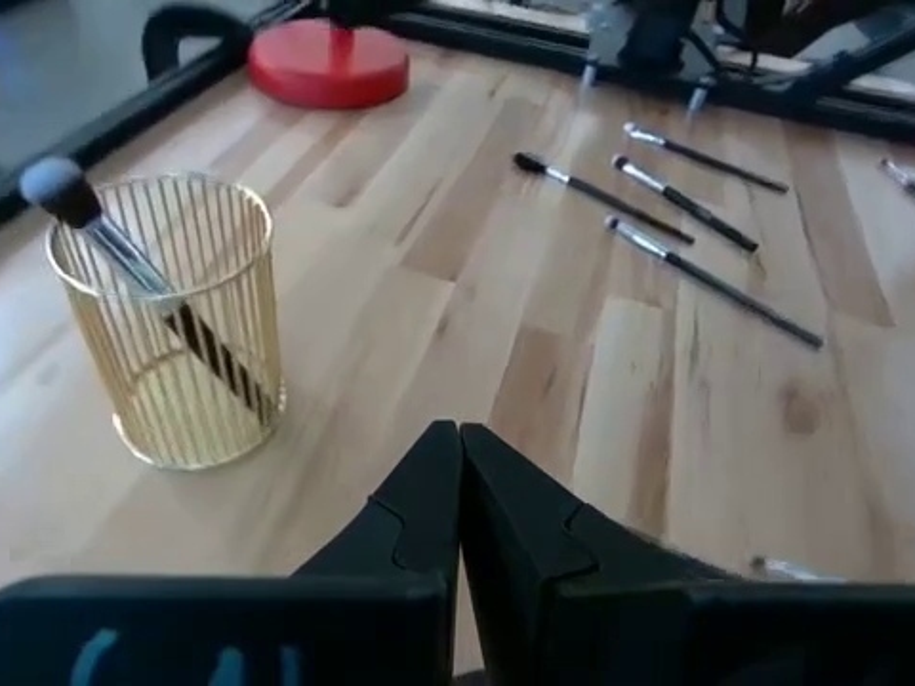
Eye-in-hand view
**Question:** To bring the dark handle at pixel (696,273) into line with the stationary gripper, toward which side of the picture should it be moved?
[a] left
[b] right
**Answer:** a

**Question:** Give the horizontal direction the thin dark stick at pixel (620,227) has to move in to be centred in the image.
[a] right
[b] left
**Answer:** b

